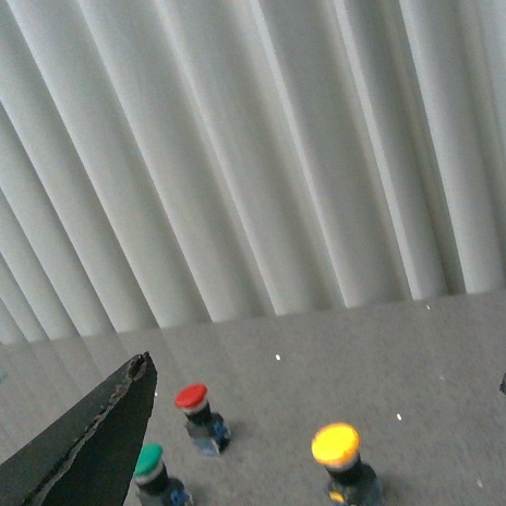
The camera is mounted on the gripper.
How much jaw opening does the yellow button located at <336, 442> require? Measure in centimeters.
3.6
What's the depth to the yellow button located at <336, 442>? Measure in centimeters.
33.0
